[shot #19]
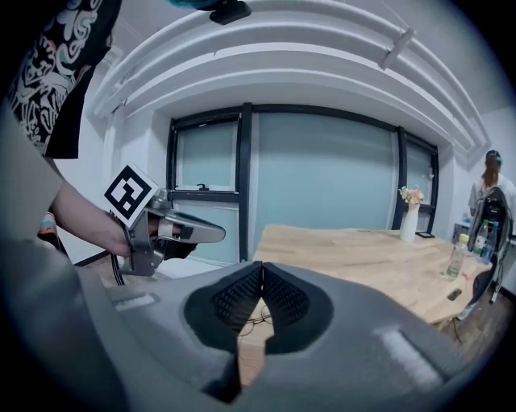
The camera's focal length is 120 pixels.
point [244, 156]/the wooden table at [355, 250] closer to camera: the wooden table at [355, 250]
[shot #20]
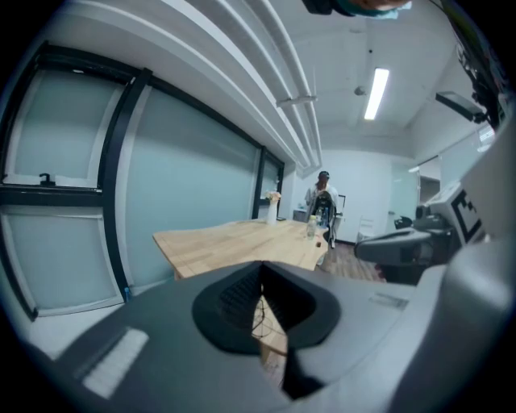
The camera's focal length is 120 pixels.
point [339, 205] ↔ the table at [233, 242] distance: 2915 millimeters
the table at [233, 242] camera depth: 649 millimeters
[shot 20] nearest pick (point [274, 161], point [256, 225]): point [256, 225]
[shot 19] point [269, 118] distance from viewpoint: 1078 millimeters
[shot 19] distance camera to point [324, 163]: 1067 millimeters
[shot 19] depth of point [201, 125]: 1122 millimeters
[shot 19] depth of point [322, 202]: 1119 millimeters
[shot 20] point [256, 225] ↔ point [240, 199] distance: 710 millimeters
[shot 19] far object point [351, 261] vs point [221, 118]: point [221, 118]
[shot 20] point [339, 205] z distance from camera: 2669 millimeters
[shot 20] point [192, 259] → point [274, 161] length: 2368 millimeters
